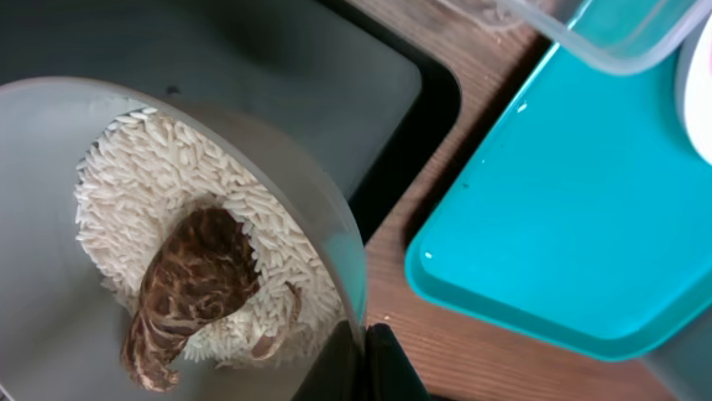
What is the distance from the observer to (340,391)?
2.45 inches

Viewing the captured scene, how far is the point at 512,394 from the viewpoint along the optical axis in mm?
431

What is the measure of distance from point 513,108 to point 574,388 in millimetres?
360

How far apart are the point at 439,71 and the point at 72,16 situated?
196mm

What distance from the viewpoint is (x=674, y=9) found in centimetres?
13.9

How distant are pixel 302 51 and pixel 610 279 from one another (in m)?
0.32

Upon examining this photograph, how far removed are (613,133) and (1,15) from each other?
0.36 metres

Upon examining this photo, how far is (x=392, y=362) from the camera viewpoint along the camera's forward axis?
0.07 m

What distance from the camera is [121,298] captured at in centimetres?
13.8

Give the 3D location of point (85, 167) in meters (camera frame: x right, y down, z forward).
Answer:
(-0.081, -0.010, 0.120)

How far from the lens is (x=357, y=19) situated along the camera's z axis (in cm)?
21.6

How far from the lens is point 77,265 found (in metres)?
0.13

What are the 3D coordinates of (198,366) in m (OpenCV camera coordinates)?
(-0.054, 0.057, 0.138)

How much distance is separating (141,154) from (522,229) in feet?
0.89

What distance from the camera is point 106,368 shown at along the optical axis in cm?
13.2

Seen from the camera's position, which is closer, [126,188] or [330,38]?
[126,188]

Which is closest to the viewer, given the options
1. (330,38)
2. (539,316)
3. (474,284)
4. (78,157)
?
(78,157)

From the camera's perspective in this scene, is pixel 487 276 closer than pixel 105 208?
No

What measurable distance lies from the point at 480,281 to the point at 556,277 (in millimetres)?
70

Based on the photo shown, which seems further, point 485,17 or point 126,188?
point 485,17

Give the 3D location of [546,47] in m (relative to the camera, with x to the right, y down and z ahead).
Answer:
(0.115, -0.092, 0.237)

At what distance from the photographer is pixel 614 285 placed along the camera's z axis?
355 millimetres

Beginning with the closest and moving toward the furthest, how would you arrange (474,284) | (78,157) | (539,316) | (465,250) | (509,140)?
1. (78,157)
2. (509,140)
3. (465,250)
4. (474,284)
5. (539,316)
